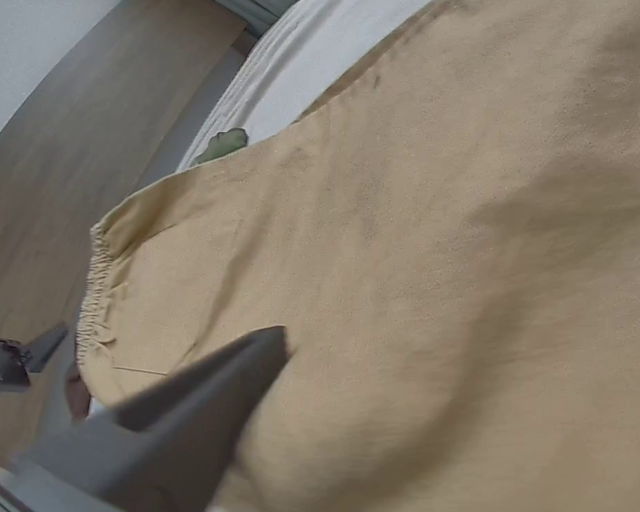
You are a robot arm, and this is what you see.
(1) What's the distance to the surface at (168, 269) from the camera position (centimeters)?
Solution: 27.9 cm.
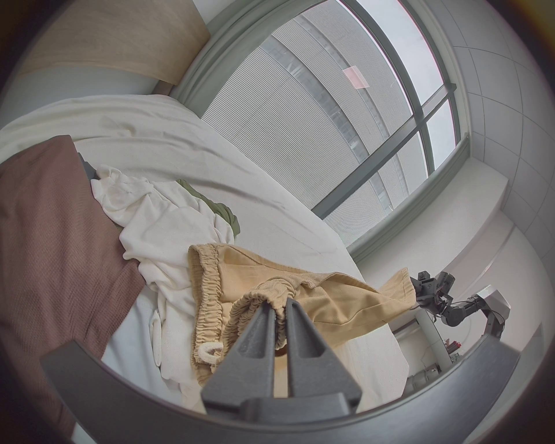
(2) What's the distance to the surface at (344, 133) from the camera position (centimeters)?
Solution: 111.2 cm.
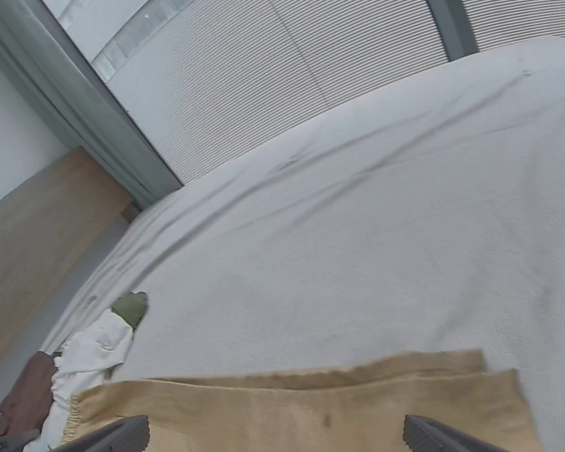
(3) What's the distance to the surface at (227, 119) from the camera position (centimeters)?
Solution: 118.7 cm.
